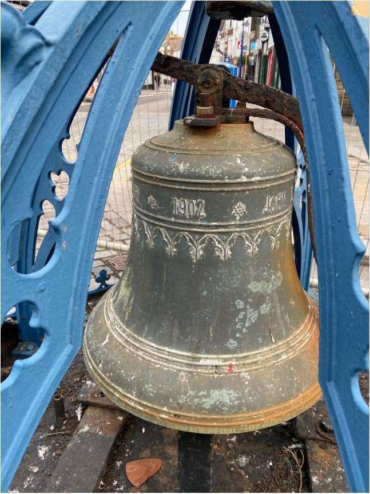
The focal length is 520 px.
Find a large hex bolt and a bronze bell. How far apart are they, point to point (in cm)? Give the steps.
Large hex bolt: at (207, 91), depth ≈ 99.8 cm
Bronze bell: at (209, 289), depth ≈ 100.1 cm
Gap in the image plane ≈ 37.8 cm
Depth gap = 100.1 - 99.8 = 0.3 cm
Distance = √(gap in the image plane² + depth gap²) = √(37.8² + 0.3²) = 37.8 cm
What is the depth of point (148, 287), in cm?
105.9
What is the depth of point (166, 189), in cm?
97.0
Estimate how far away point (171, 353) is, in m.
1.01
